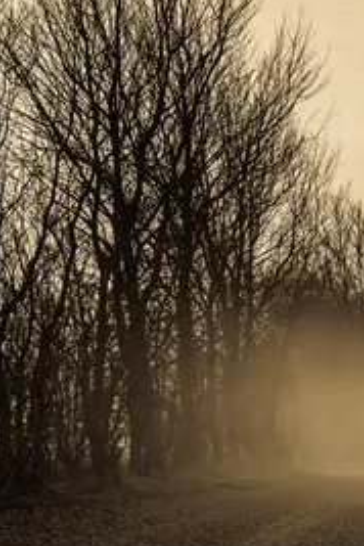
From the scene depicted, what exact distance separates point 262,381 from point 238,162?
1761 cm

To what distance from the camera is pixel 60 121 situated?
893 inches

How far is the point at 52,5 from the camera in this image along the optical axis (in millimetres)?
22327

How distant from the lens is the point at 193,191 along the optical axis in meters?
28.4

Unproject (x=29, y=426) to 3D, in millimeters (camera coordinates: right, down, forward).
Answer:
(-3654, 3705, 20122)

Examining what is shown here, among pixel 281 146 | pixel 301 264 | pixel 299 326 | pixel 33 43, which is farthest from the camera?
pixel 299 326

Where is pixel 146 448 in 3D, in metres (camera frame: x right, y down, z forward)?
(-1.04, 5.28, 24.57)

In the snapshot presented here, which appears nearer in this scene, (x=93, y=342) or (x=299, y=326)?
(x=93, y=342)

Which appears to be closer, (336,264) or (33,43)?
(33,43)

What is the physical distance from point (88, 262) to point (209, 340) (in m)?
7.93

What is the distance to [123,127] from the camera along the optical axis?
76.6ft

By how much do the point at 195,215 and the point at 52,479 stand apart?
31.1 ft

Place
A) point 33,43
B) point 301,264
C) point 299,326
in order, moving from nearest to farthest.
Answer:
point 33,43 < point 301,264 < point 299,326

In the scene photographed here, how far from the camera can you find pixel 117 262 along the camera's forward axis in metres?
22.9

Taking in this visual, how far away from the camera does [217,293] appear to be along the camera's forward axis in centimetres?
3433

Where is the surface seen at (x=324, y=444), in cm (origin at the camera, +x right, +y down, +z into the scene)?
(1062, 1281, 5940)

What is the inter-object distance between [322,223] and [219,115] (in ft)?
60.5

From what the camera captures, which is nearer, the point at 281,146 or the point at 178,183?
the point at 178,183

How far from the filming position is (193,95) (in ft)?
81.9

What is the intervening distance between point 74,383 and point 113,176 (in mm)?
6261

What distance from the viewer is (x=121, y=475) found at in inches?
923

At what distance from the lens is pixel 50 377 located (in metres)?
21.7

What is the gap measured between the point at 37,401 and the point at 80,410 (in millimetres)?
4121
